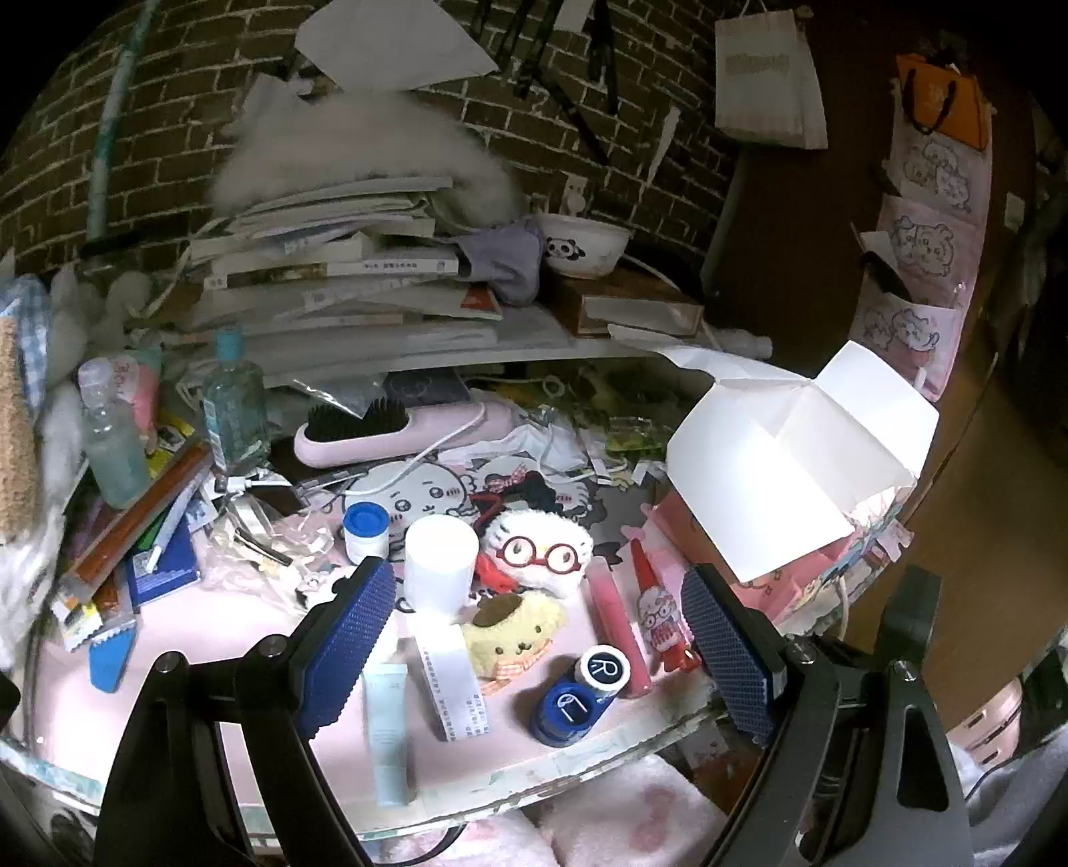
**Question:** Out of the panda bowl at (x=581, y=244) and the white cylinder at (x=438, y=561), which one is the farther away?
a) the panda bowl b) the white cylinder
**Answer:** a

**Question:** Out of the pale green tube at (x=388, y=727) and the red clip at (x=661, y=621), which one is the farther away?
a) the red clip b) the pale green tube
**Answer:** a

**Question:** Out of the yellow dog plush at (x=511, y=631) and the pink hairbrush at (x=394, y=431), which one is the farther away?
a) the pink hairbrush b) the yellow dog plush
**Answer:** a

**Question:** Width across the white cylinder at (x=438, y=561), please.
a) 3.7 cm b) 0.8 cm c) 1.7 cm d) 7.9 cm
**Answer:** a

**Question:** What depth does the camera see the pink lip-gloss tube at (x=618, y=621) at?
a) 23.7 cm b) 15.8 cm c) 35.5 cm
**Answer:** a

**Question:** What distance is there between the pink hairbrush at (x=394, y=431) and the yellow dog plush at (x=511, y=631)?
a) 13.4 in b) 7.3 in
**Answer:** b

